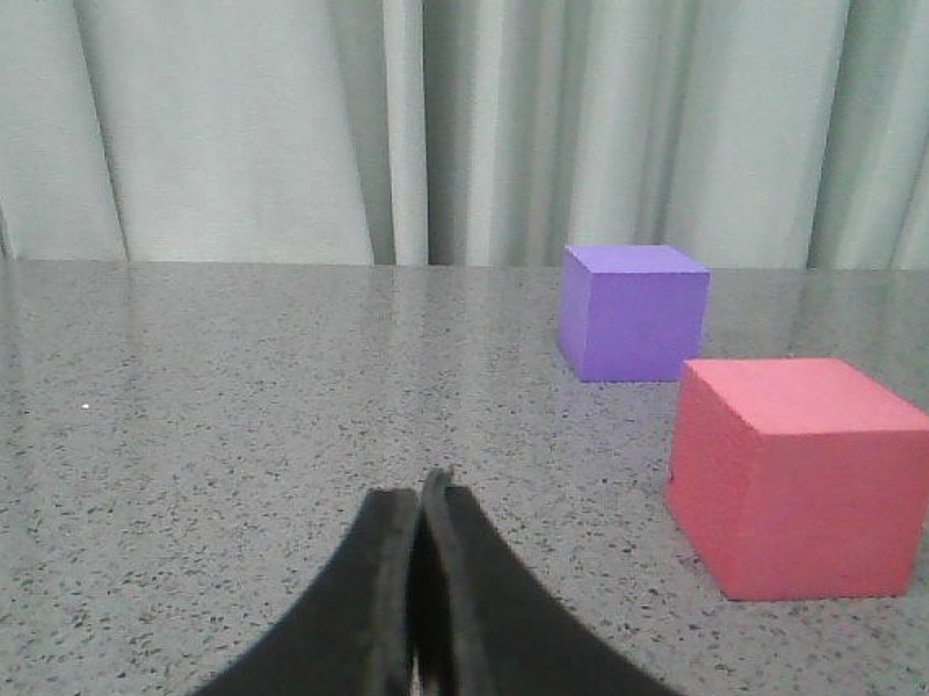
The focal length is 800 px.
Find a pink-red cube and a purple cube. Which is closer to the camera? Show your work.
Pink-red cube: at (804, 466), depth ≈ 23.7 cm
Purple cube: at (631, 298), depth ≈ 40.5 cm
Compare the depths: 23.7 < 40.5
Answer: pink-red cube
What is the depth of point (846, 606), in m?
0.253
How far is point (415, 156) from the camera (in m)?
0.624
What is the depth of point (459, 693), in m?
0.072
